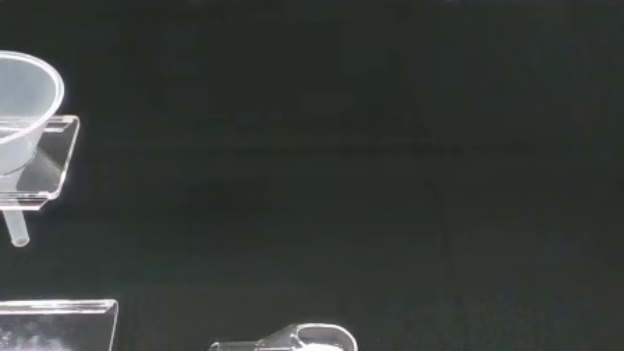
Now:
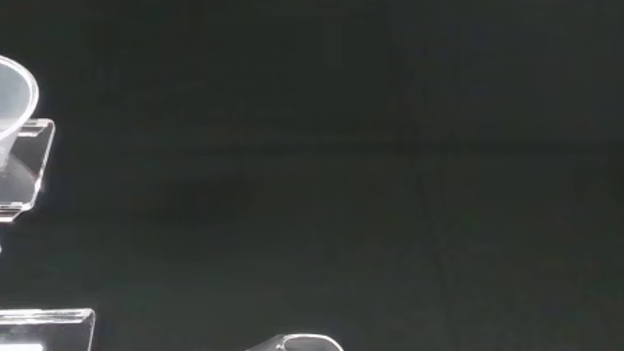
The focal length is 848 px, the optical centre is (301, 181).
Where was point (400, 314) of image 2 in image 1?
[411, 306]
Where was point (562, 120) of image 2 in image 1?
[574, 121]
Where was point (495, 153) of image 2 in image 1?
[507, 153]
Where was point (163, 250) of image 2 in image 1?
[183, 244]
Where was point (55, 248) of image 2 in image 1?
[80, 243]
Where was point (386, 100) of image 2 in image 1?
[401, 103]
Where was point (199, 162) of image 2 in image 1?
[219, 162]
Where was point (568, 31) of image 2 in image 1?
[582, 35]
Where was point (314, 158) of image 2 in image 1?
[329, 157]
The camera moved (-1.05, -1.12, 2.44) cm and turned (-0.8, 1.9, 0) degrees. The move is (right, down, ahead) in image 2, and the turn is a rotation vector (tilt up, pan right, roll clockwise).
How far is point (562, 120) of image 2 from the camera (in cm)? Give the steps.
In image 1: (574, 121)
Lens distortion: small
Corrected for the turn = (574, 121) rotated by (0.8, -1.9, 0) degrees = (544, 110)
Parallax in x = 544 - 562 = -18 px
Pixels from centre = 544 - 301 = 243 px
Depth = (focal length * move right - pixels from centre * move ahead) / parallax = (848 * (-1.05) - 243 * 2.44) / (-18) = (-890.4 - 592.92) / (-18) = -1483.32 / (-18) = 82.4 cm
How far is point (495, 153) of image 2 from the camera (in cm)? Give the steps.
In image 1: (507, 153)
Lens distortion: small
Corrected for the turn = (507, 153) rotated by (0.8, -1.9, 0) degrees = (478, 141)
Parallax in x = 478 - 495 = -17 px
Pixels from centre = 478 - 301 = 177 px
Depth = (focal length * move right - pixels from centre * move ahead) / parallax = (848 * (-1.05) - 177 * 2.44) / (-17) = (-890.4 - 431.88) / (-17) = -1322.28 / (-17) = 77.8 cm
